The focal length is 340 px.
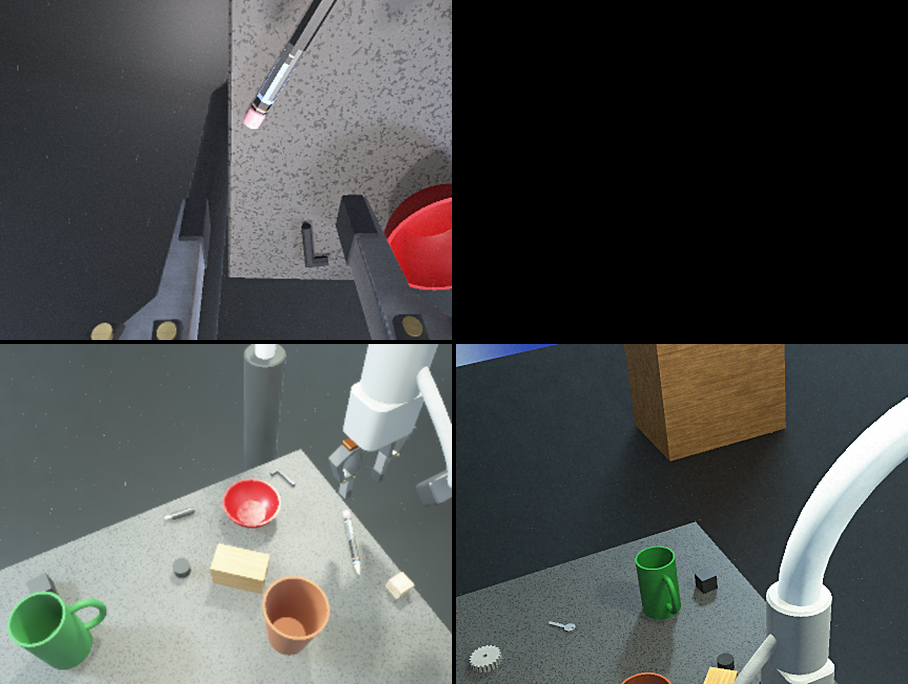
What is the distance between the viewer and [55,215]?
5.077 ft

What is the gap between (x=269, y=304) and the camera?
1.87 meters

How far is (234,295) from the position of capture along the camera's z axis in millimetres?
1831

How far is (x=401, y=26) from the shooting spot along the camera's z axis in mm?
170

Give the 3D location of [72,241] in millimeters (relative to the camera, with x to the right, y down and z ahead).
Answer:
(-689, 316, 1642)

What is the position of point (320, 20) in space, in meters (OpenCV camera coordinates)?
(0.047, -0.074, 0.162)

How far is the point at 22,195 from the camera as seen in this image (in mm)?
1489

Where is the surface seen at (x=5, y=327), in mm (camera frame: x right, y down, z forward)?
(-1226, 872, 2107)

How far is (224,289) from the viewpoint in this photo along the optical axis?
1804 mm

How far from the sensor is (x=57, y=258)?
172.0 centimetres

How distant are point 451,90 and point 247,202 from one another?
0.15 meters

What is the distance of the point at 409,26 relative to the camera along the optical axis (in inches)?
6.67

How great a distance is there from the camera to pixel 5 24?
3.489 ft
